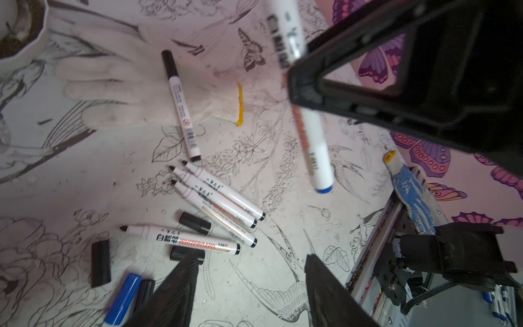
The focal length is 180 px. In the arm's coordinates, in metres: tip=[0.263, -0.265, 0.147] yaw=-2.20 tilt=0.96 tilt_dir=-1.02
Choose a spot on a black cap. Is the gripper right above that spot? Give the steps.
Black cap: at (189, 220)
Where the gripper would land: (193, 251)
Offset right in the image ≈ -0.011 m
Offset up in the image ≈ 0.030 m
Image right, in the arm's axes = (cos(yaw), sin(yaw)) = (cos(-2.20), sin(-2.20)) = (-0.589, -0.808)
Image up, in the arm's axes = (-sin(yaw), cos(yaw)) = (0.808, -0.589)
Move = offset right × image right + offset up × image up = -0.011 × (-0.589, -0.808) + 0.030 × (0.808, -0.589) = (0.031, -0.009) m
Target = tip + move = (0.263, -0.265) + (0.031, -0.009) = (0.294, -0.274) m
Distance to move = √(0.031² + (-0.009)²) = 0.032 m
Lined up (within 0.02 m)? 0.032 ≥ 0.02, so no
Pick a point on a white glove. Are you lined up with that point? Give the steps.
White glove: at (139, 87)
Where the gripper would land: (193, 251)
Offset right in the image ≈ -0.088 m
Offset up in the image ≈ 0.168 m
Image right, in the arm's axes = (cos(yaw), sin(yaw)) = (cos(-2.20), sin(-2.20)) = (-0.589, -0.808)
Image up, in the arm's axes = (-sin(yaw), cos(yaw)) = (0.808, -0.589)
Move = offset right × image right + offset up × image up = -0.088 × (-0.589, -0.808) + 0.168 × (0.808, -0.589) = (0.188, -0.028) m
Target = tip + move = (0.263, -0.265) + (0.188, -0.028) = (0.451, -0.293) m
Distance to move = √(0.188² + (-0.028)²) = 0.190 m
Lined up (within 0.02 m)? 0.190 ≥ 0.02, so no
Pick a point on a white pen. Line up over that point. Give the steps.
White pen: at (198, 172)
Where the gripper would land: (193, 251)
Offset right in the image ≈ -0.008 m, after correcting for the viewing angle (in raw pixels, the point is right of the landing spot)
Offset up in the image ≈ 0.084 m
Image right, in the arm's axes = (cos(yaw), sin(yaw)) = (cos(-2.20), sin(-2.20)) = (-0.589, -0.808)
Image up, in the arm's axes = (-sin(yaw), cos(yaw)) = (0.808, -0.589)
Move = offset right × image right + offset up × image up = -0.008 × (-0.589, -0.808) + 0.084 × (0.808, -0.589) = (0.073, -0.043) m
Target = tip + move = (0.263, -0.265) + (0.073, -0.043) = (0.336, -0.308) m
Distance to move = √(0.073² + (-0.043)²) = 0.085 m
Already lined up (within 0.02 m)? 0.085 ≥ 0.02, so no
